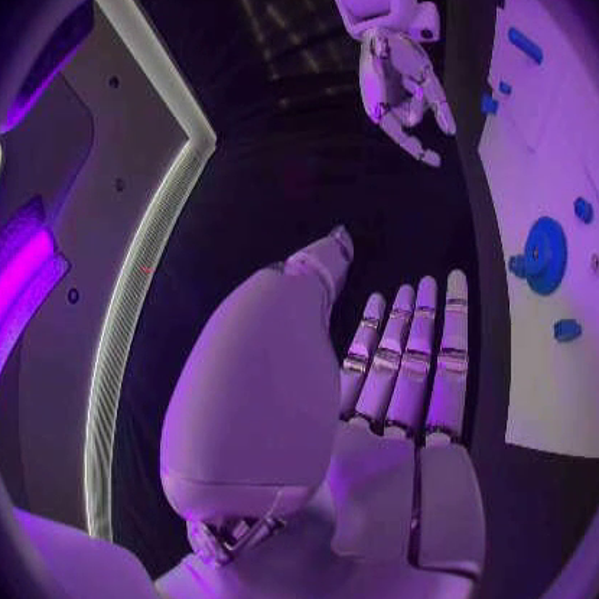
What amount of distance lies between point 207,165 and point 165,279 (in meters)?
0.86

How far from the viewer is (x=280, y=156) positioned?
102.1cm

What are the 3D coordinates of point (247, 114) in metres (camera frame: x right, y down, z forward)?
(-0.431, -1.185, 1.278)

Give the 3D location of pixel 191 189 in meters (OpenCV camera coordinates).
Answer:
(-0.828, -0.667, 1.274)

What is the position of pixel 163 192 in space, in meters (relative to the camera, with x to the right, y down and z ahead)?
(-0.941, -0.589, 1.090)

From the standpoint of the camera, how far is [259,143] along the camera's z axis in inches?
46.00

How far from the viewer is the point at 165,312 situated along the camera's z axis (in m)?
0.90

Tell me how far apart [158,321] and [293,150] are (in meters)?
1.07

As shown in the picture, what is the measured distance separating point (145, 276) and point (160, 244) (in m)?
0.20

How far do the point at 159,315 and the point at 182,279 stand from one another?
0.698ft

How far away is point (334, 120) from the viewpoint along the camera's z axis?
3.274 feet

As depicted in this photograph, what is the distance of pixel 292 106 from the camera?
1.15m

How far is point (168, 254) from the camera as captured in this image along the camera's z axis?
1.08 m

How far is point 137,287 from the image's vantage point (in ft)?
3.16

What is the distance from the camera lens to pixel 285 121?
117.2 cm

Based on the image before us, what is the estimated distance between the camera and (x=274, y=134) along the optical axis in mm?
1144
